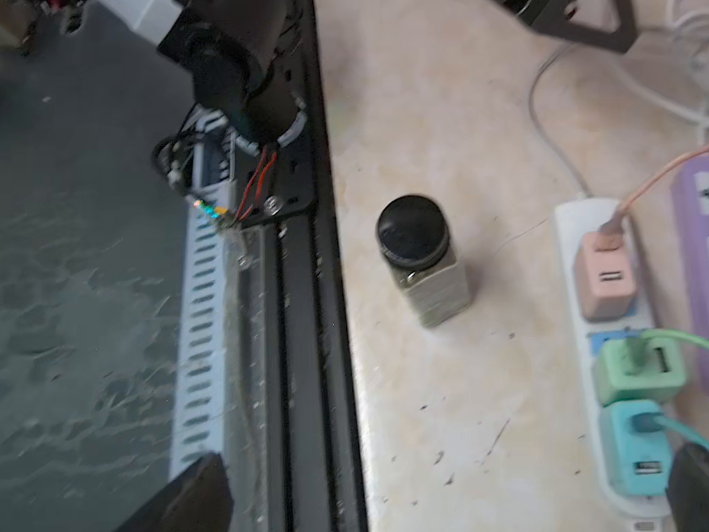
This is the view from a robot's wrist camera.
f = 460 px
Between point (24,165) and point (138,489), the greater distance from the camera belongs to point (24,165).
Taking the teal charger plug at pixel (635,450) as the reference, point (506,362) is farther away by 10.4 cm.
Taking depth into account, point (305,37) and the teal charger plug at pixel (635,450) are 48.4 cm apart.
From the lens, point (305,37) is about 51.4 cm away.
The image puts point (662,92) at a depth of 35.4 cm.
